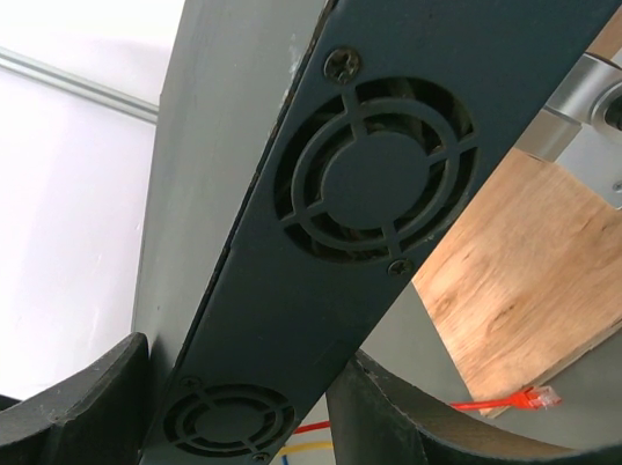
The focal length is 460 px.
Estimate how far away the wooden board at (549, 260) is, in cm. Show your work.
Physical span ≈ 17.1 cm
Edges: (462, 375), (597, 198)
Span in pixels = sqrt((597 - 462)^2 + (375 - 198)^2) = 223 px
Distance from the camera = focal length * physical span / span in pixels = 460 * 17.1 / 223 = 35.3 cm
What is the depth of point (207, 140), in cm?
13.2
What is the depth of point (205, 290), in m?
0.095
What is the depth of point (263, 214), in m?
0.083
